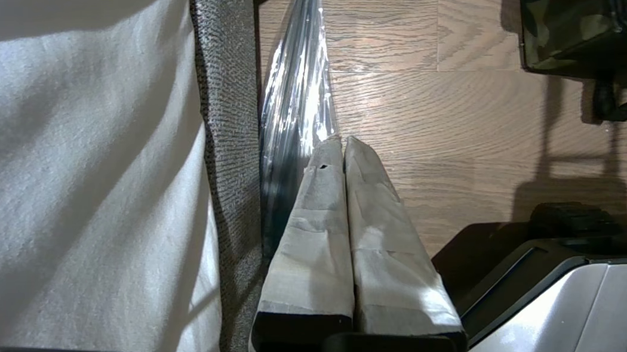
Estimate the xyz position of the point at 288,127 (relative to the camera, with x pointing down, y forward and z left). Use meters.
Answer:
(-0.070, 0.558, 0.037)

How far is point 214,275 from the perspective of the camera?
26.9 cm

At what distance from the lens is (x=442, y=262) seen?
0.653 meters

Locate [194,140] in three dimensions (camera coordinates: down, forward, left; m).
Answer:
(-0.022, 0.242, 0.075)

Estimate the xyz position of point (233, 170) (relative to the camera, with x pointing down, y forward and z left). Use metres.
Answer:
(-0.005, 0.344, 0.072)

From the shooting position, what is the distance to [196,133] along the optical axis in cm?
24.5

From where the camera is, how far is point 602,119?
1.874 feet

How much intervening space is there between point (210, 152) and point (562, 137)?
1.823 feet

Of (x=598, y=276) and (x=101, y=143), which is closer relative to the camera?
(x=101, y=143)

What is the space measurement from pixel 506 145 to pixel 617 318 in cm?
27.8

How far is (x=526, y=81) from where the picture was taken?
1.915 ft

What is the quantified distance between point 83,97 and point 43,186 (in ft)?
0.127

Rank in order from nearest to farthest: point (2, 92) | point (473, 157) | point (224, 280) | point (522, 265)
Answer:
point (2, 92) < point (224, 280) < point (522, 265) < point (473, 157)

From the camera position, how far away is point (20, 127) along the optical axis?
12.1 centimetres

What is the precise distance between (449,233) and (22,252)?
607 mm

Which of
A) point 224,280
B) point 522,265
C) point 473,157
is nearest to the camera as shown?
point 224,280

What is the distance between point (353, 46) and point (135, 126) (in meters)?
0.465

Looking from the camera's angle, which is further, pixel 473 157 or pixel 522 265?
pixel 473 157

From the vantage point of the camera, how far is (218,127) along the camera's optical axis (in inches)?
11.93

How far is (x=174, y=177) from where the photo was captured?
0.214m

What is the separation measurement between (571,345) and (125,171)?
1.546ft

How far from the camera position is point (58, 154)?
0.136m

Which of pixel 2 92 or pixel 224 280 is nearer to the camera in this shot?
pixel 2 92
